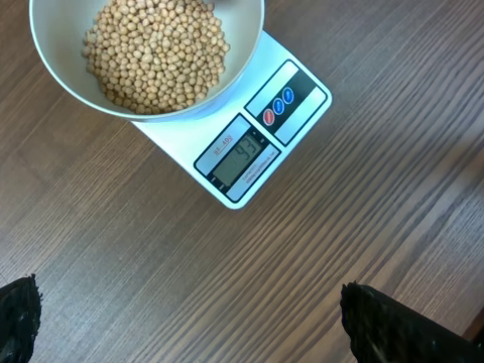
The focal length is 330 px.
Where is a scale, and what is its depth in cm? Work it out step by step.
Pixel: (231, 144)
Edge pixels: (184, 168), (289, 52)
Apparent size = sqrt((289 - 184)^2 + (168 - 52)^2) = 156 px
Real size ≈ 15.1 cm
Depth = focal length * real size / apparent size = 330 * 15.1 / 156 = 31.9 cm
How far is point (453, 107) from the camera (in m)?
0.331
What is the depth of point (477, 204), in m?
0.321
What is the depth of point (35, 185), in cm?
32.1
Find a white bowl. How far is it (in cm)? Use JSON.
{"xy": [61, 16], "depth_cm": 25.2}
